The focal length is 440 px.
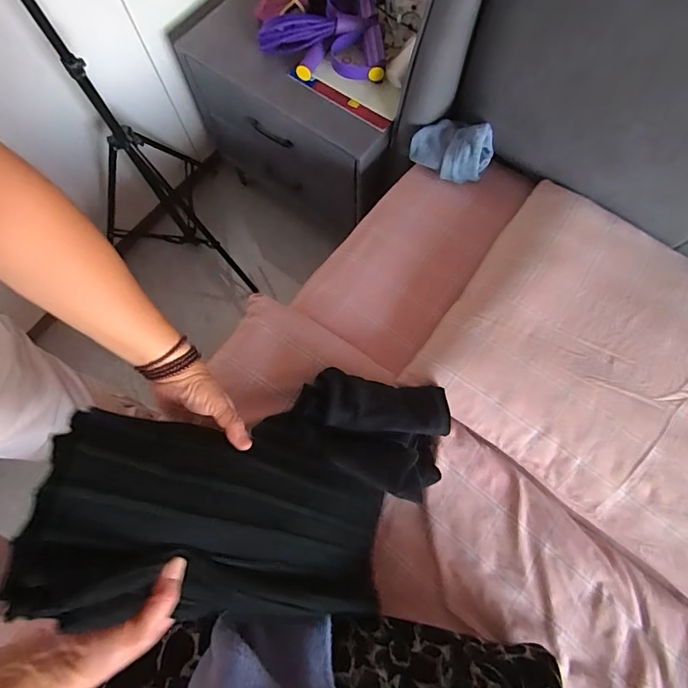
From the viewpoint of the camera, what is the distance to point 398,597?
591mm

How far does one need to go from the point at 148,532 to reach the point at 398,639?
31.4 cm

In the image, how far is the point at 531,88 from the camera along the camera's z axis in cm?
66.0

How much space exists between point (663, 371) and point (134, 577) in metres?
0.667

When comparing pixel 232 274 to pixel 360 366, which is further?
pixel 232 274

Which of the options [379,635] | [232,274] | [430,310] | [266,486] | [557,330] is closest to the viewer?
[266,486]

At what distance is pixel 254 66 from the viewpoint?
91.4 centimetres

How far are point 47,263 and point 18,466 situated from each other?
0.998 meters

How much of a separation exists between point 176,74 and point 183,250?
477 mm

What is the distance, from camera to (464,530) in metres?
0.608

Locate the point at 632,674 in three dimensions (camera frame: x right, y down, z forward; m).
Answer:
(0.348, 0.398, 0.549)

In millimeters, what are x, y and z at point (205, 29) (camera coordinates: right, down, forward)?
(-311, -707, 952)

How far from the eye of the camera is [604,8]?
0.535 m

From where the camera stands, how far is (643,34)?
20.81 inches

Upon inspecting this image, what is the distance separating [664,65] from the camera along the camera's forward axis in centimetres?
54.3

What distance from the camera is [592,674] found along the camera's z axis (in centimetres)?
55.4

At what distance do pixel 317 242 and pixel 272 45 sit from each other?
1.707ft

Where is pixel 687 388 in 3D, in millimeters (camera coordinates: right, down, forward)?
(465, 59, 597)

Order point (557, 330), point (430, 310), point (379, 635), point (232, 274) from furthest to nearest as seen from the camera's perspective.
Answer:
point (232, 274) > point (430, 310) > point (557, 330) > point (379, 635)

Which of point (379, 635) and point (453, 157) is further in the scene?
point (453, 157)

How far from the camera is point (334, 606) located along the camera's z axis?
482mm

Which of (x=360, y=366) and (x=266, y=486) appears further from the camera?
(x=360, y=366)

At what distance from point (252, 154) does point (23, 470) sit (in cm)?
98.3
